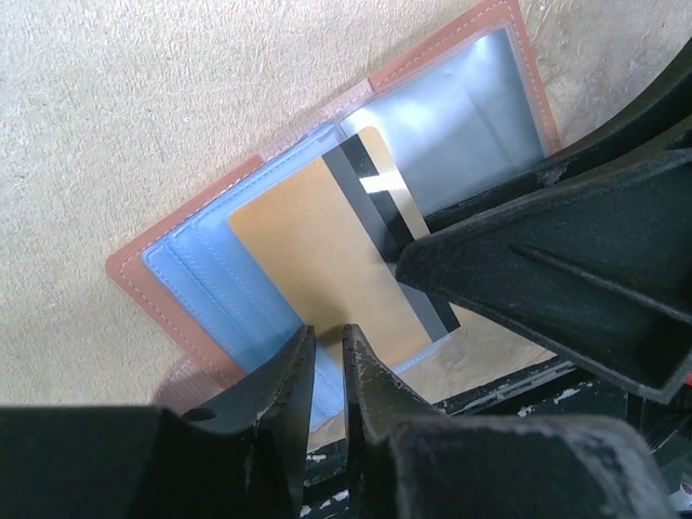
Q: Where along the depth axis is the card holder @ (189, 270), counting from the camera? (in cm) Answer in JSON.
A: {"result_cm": 13.3}
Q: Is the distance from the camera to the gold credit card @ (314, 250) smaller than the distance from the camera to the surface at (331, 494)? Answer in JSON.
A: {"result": true}
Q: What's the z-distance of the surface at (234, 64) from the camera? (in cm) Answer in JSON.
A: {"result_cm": 12.4}
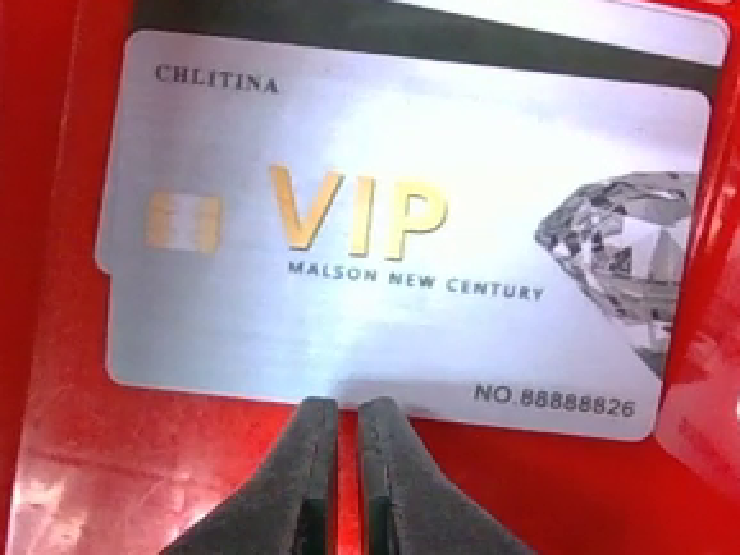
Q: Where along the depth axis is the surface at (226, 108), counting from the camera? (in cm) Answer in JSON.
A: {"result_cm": 14.9}
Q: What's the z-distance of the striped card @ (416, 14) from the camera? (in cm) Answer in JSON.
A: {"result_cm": 14.6}
